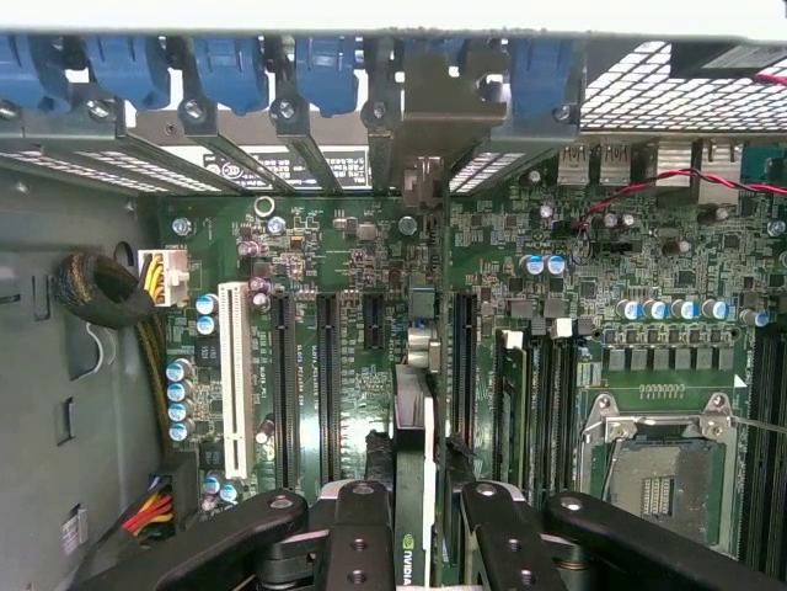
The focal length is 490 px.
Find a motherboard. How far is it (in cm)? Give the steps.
Position in the image: (583, 341)
Edge pixels: (165, 312), (754, 359)
Size in pixels = sqrt((754 - 165)**2 + (359 - 312)**2) = 591 px
Real size ~ 27.5 cm
Distance from the camera = focal length * real size / size in pixels = 490 * 27.5 / 591 = 22.8 cm
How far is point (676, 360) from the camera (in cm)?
21.9
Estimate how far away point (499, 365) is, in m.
0.222
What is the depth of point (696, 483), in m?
0.231
